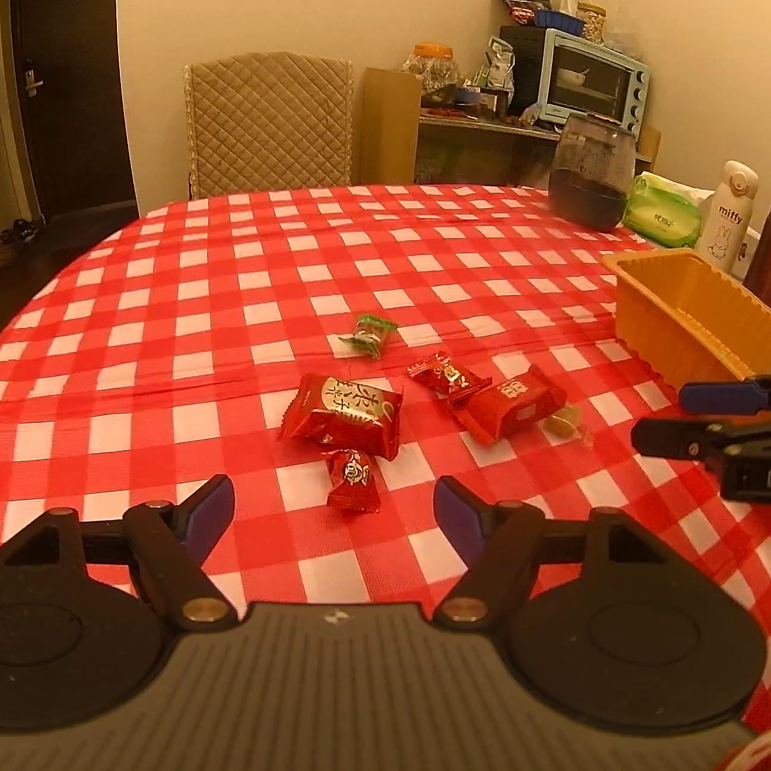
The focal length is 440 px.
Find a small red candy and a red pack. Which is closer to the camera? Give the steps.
Small red candy: at (351, 467), depth ≈ 21.4 cm
Red pack: at (529, 397), depth ≈ 23.9 cm
Compare the depths: 21.4 < 23.9
Answer: small red candy
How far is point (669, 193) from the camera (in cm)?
51.4
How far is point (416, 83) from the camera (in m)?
0.838
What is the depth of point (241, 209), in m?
0.518
